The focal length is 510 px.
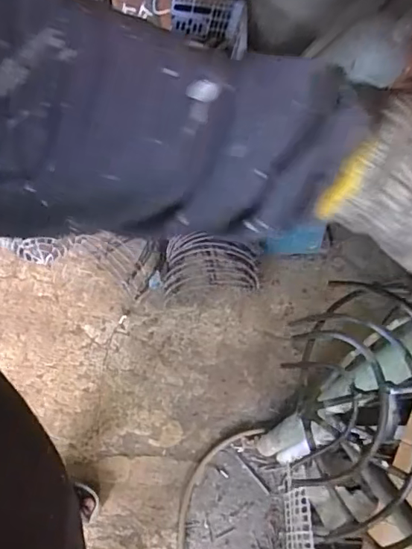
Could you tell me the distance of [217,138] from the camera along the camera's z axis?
0.824 feet

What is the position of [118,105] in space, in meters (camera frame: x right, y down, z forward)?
(-0.042, -0.078, 0.240)

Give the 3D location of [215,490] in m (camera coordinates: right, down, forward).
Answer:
(0.020, 0.521, 1.185)

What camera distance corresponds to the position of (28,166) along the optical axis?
0.873 feet

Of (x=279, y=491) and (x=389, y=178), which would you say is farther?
(x=279, y=491)

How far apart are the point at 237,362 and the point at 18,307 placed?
24.32 inches

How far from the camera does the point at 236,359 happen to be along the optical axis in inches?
53.27

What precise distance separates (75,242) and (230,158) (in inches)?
47.80

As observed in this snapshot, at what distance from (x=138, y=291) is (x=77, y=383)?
301mm

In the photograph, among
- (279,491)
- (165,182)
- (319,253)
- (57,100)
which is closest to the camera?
(57,100)

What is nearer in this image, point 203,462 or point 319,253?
point 203,462

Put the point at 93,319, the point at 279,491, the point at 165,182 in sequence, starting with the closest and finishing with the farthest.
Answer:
the point at 165,182, the point at 279,491, the point at 93,319

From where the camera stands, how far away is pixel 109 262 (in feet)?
4.530

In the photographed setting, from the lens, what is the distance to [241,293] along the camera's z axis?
143.5cm

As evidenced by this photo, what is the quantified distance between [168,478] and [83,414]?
0.263 m

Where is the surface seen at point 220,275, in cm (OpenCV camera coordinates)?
(3.1, 1.0, 136.7)

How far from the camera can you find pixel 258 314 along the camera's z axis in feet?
4.660

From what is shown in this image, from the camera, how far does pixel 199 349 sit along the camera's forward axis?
1.356 m

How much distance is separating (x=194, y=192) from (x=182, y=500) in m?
1.063

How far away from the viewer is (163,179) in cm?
27.1

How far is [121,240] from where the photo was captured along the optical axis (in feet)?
4.507

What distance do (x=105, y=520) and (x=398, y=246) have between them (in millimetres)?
1086

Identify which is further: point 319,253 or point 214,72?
point 319,253
